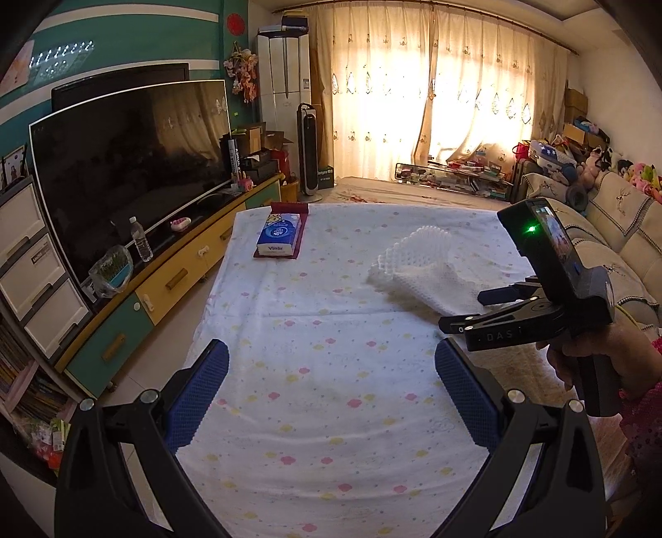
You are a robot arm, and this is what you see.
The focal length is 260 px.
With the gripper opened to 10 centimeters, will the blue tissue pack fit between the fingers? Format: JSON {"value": true}
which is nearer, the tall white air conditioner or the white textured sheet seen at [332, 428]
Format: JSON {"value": "white textured sheet"}
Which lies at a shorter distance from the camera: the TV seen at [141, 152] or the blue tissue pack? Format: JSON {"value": "blue tissue pack"}
